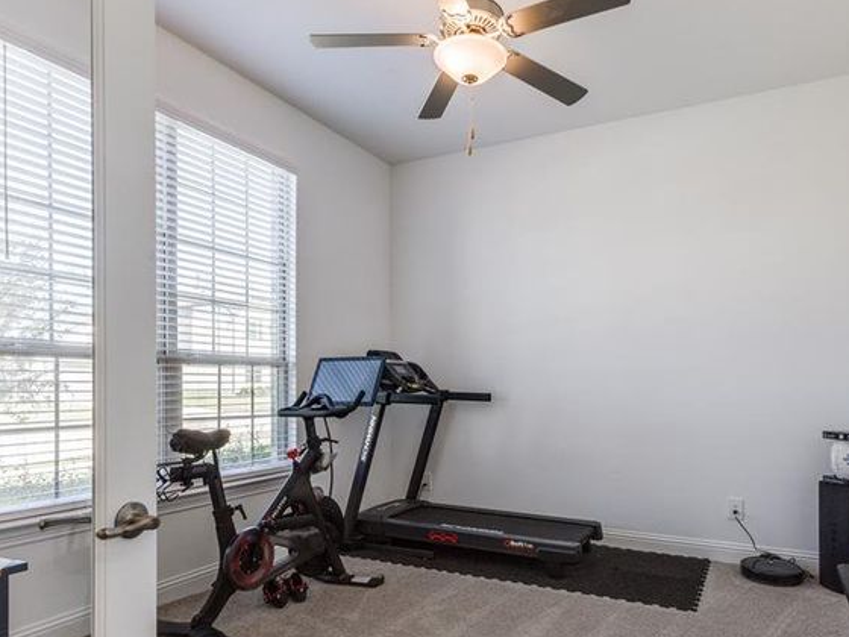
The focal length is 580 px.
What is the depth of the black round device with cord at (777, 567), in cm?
344.7
